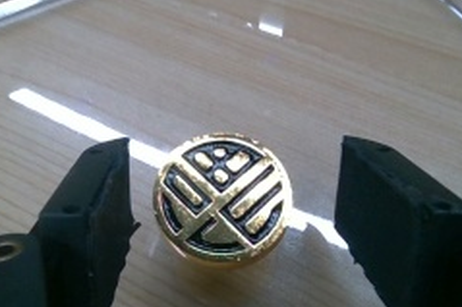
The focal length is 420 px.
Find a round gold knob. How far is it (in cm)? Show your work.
Location: (223, 199)
Edges: (153, 199), (290, 199)
Size in the image = 290 - 153 = 137 px
True size ≈ 3.2 cm
Depth = focal length × true size / size in the image = 420 × 3.2 / 137 = 9.8 cm
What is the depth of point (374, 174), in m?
0.082
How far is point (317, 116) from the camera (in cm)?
14.3
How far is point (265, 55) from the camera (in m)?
0.159
